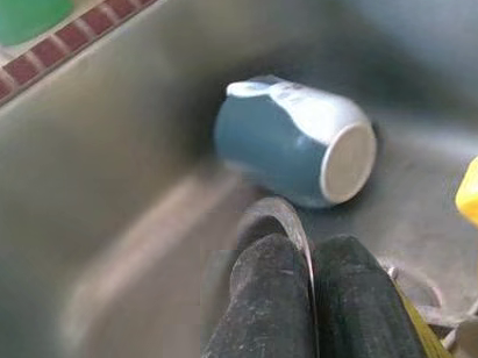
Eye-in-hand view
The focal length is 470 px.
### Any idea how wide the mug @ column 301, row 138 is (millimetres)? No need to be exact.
74mm

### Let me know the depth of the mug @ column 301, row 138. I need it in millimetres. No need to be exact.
293mm

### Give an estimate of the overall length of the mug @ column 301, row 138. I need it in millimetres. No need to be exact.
112mm

